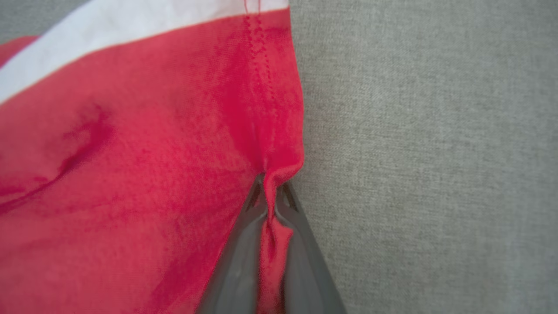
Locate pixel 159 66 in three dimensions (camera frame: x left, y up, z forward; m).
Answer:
(0.059, 0.052, 0.102)

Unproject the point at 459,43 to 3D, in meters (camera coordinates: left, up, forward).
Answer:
(-0.085, 0.060, 0.096)

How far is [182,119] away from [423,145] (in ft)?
0.362

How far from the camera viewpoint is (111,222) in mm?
99

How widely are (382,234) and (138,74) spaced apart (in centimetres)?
13.6

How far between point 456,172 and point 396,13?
0.080 metres

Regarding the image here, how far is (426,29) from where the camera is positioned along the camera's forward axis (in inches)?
3.82

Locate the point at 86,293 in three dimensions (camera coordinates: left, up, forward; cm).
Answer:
(8.9, -5.6, 9.3)

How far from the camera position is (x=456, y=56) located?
0.312ft

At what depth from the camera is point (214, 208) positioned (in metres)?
0.096

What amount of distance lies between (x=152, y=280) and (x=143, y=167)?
5.2cm

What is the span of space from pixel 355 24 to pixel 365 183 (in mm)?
75

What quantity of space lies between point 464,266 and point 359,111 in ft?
0.268

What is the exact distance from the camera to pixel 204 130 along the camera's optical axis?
9.9 centimetres

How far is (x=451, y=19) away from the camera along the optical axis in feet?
0.319

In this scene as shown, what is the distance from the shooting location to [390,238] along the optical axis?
91 mm

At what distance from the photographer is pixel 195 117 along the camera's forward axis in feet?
0.328

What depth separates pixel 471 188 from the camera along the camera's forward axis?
0.297ft
